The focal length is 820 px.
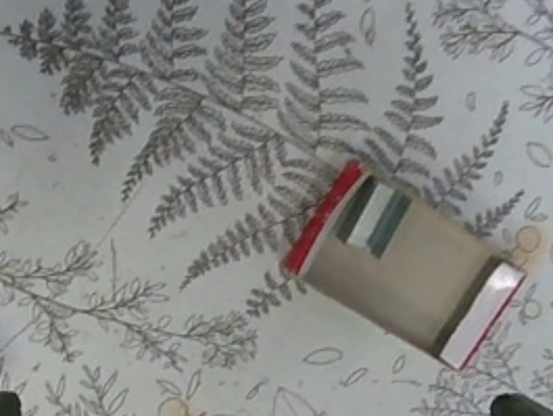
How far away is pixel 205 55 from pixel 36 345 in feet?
0.31

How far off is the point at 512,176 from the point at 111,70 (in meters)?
0.13

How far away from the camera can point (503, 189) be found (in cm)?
25.9

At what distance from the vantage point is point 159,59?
0.738 feet

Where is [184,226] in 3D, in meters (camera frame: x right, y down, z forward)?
(-0.026, 0.006, 0.235)

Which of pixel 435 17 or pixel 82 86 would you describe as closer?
pixel 82 86

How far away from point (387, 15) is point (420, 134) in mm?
36

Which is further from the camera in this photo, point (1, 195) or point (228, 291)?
point (228, 291)

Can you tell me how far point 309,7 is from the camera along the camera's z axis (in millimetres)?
233

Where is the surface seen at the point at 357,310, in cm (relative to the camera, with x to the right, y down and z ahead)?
(2.5, 3.2, 25.1)

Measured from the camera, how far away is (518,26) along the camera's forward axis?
251 millimetres

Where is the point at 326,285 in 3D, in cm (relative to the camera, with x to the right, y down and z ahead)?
(1.5, 2.4, 24.8)

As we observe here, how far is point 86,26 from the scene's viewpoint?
219 mm

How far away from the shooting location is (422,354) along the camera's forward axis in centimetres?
26.2

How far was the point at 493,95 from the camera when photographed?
252mm

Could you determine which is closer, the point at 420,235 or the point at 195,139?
the point at 195,139

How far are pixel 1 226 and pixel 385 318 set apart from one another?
0.12 m

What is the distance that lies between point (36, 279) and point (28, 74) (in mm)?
55

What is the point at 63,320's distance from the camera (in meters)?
0.23

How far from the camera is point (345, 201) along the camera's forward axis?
23.7 cm

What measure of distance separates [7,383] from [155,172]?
0.243 feet
